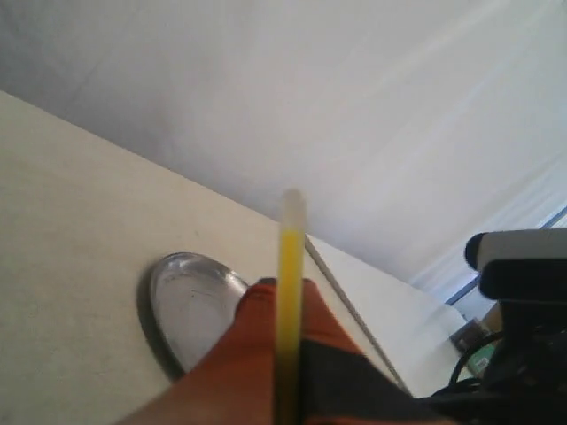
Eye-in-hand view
Question: which one is more distant the plate at 190,305 or pixel 320,247
Answer: pixel 320,247

Question: How far off is pixel 368,77 from whoever took this picture?
Answer: 110.9 cm

Question: Compute the depth of pixel 373,204 in camera coordinates.
Answer: 150.5 cm

